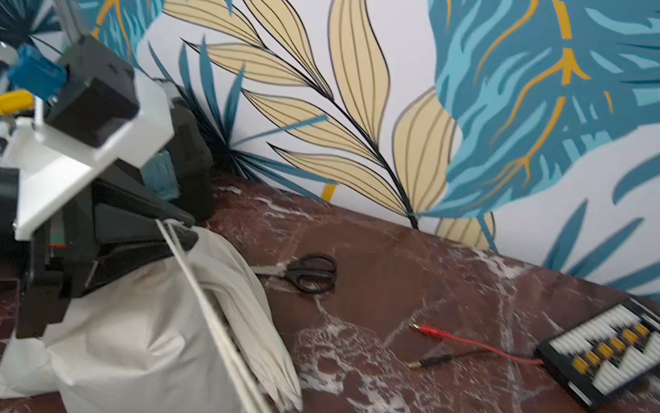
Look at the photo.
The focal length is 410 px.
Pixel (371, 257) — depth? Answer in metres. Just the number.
0.595

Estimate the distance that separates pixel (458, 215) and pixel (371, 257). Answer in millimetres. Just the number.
137

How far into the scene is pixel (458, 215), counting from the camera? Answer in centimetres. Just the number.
61.2

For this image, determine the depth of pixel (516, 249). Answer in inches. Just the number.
23.7

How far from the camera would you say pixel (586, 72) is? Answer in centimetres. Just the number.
46.1

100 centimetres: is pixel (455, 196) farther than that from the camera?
No.

